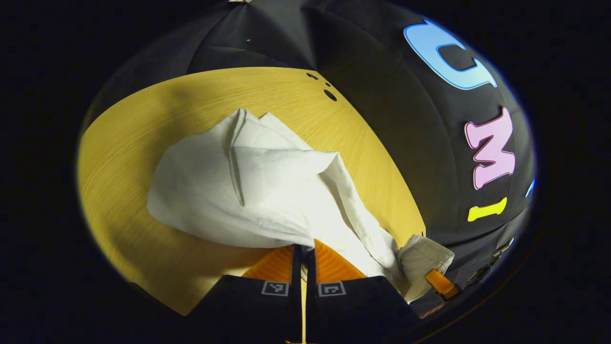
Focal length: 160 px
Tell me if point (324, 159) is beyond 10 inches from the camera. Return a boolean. False
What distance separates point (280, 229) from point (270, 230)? Just about 1.0 centimetres.
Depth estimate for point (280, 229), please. I'd say 13.0 centimetres.
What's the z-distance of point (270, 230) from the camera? That's 12.5 centimetres.
